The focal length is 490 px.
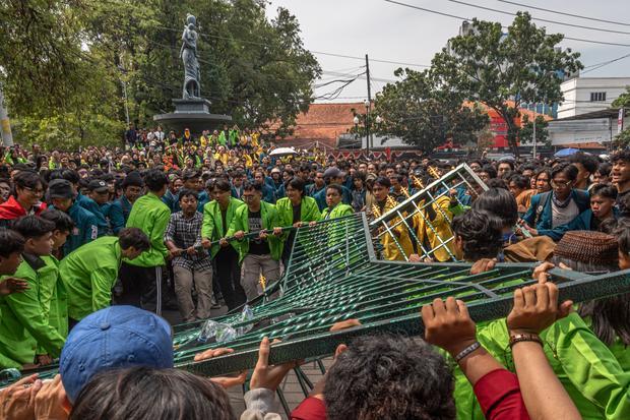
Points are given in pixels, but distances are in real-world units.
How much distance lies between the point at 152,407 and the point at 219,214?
4795 millimetres

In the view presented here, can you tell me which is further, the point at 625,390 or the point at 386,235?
the point at 386,235

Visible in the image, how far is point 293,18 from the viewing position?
3925cm

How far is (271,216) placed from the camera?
5816 mm

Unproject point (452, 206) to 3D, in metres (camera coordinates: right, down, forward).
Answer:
(1.39, -0.03, 5.00)

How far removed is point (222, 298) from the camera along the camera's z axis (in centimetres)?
661

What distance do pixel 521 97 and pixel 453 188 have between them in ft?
110

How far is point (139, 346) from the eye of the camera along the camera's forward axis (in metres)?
1.30

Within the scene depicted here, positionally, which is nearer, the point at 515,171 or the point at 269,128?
the point at 515,171

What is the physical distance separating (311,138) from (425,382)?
48.0 m

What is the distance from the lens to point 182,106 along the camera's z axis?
19.0 m

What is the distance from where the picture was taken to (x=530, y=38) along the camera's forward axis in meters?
32.8

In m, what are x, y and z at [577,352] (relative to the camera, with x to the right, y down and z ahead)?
(0.75, 0.41, 1.42)

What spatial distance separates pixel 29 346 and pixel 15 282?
18.9 inches

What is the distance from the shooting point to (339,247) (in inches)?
142

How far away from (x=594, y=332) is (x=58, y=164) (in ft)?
41.5

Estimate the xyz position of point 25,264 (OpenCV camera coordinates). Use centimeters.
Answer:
(-180, 34, 307)

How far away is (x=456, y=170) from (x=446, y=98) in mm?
33989

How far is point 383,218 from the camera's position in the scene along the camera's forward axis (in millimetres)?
4031

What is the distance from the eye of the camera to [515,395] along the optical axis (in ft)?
4.15

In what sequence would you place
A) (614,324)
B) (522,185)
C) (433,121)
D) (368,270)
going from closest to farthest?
1. (614,324)
2. (368,270)
3. (522,185)
4. (433,121)

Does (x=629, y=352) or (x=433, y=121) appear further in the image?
(x=433, y=121)

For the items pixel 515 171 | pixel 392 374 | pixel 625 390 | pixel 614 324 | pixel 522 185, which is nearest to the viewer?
pixel 392 374
